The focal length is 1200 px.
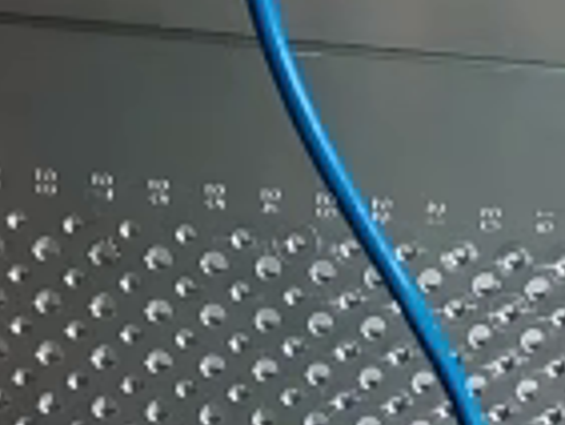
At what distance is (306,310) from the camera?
453 mm

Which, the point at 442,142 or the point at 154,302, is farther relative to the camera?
the point at 154,302

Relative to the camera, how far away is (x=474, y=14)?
1.384ft

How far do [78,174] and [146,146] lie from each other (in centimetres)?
2.7

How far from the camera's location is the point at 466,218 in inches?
17.18

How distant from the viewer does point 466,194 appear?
43.5cm

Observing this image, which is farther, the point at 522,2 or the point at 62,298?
the point at 62,298

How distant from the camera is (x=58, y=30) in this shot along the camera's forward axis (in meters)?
0.448

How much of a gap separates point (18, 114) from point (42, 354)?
0.089m

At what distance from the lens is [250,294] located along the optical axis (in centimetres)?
45.5

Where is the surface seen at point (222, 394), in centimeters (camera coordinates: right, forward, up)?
(-2.3, 46.5, -6.9)

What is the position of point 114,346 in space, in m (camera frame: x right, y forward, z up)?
(-0.062, 0.468, -0.051)

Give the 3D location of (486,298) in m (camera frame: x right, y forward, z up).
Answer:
(0.074, 0.441, -0.031)

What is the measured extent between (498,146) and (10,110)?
172 millimetres

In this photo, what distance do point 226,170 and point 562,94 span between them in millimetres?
123

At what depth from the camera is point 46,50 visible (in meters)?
0.450

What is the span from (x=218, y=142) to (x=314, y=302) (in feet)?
0.219

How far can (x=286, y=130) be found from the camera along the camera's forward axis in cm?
44.1

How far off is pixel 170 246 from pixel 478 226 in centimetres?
11.3

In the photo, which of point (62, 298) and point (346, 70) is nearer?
point (346, 70)

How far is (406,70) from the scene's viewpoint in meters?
0.429
